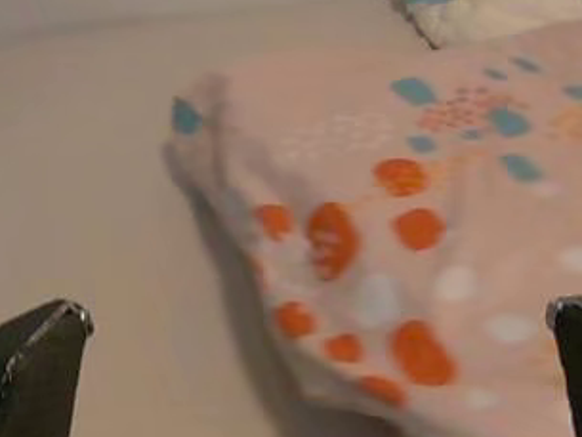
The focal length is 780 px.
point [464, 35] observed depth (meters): 0.846
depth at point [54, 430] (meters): 0.096
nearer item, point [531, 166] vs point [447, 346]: point [447, 346]
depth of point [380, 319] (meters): 0.391
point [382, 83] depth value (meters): 0.542
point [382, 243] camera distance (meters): 0.420
